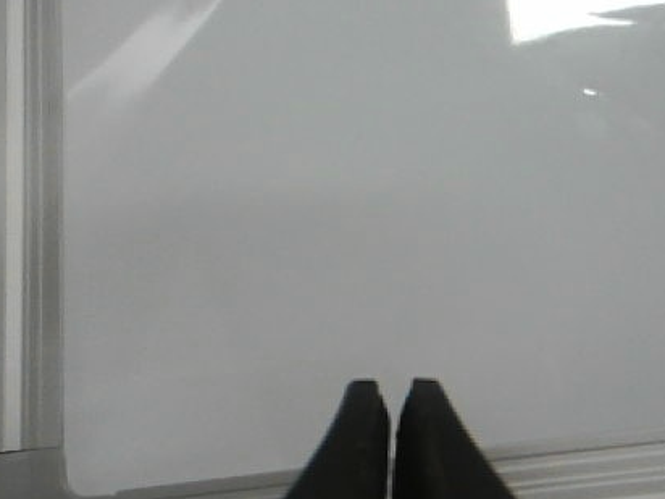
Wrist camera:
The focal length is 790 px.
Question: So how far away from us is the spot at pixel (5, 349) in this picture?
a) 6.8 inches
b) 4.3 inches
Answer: a

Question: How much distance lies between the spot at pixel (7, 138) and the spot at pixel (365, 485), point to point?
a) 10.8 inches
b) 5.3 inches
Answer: b

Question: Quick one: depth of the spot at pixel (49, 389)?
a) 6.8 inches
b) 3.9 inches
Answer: a

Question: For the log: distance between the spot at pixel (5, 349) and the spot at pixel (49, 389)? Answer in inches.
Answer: 0.5 inches

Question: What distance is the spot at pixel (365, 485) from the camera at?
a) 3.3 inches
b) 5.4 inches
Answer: a

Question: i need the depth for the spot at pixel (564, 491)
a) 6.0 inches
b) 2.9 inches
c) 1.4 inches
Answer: a

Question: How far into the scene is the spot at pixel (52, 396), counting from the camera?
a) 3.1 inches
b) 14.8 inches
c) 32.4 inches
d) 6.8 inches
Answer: d

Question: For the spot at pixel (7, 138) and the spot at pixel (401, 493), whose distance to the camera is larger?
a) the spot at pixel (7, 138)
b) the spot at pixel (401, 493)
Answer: a

